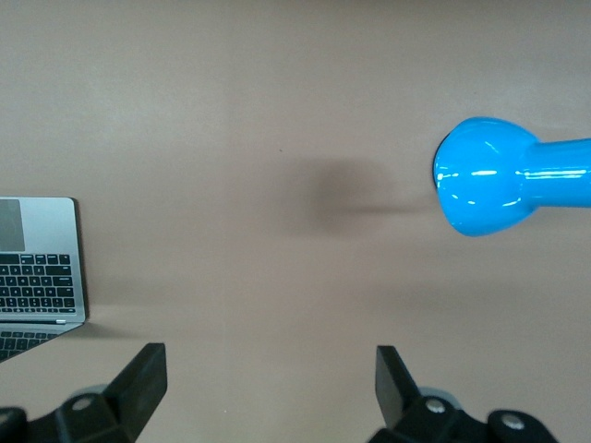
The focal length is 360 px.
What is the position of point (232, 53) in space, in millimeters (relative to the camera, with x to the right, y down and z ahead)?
(-98, -253, 531)

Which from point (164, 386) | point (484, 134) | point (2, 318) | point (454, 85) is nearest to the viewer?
point (164, 386)

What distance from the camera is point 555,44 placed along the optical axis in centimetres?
53.2

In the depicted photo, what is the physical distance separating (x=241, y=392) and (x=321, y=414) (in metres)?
0.149

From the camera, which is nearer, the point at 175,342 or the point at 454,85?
the point at 454,85

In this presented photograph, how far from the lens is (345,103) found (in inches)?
21.44

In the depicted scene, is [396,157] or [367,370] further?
[367,370]

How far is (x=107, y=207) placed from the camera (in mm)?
569

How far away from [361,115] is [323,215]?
0.541 ft

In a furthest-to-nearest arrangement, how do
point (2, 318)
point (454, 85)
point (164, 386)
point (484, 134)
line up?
1. point (2, 318)
2. point (454, 85)
3. point (484, 134)
4. point (164, 386)

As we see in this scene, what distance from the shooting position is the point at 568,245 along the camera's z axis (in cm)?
58.5

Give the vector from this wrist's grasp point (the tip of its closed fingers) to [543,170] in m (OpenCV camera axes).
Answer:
(0.205, -0.101, 0.116)

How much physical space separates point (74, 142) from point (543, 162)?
612 millimetres

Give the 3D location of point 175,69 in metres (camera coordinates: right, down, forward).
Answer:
(-0.184, -0.231, 0.535)

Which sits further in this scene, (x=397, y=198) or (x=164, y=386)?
(x=397, y=198)

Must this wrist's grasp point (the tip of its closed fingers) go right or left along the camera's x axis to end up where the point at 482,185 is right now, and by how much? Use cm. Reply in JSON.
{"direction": "right", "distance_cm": 17.7}

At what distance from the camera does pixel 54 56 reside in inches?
20.87

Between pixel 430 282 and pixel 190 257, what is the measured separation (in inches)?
15.74

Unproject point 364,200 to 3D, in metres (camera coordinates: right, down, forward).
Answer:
(0.106, -0.035, 0.571)

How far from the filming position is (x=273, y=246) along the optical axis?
22.94 inches

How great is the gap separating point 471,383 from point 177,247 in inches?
22.07

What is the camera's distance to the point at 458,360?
0.619 metres

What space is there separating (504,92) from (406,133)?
0.161m

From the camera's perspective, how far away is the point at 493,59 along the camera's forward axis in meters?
0.535

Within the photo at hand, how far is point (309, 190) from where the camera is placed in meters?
0.567

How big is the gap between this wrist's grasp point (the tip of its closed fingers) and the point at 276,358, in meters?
0.486

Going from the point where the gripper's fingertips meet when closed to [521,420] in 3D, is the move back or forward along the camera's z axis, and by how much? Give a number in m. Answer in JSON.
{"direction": "back", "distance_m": 0.070}
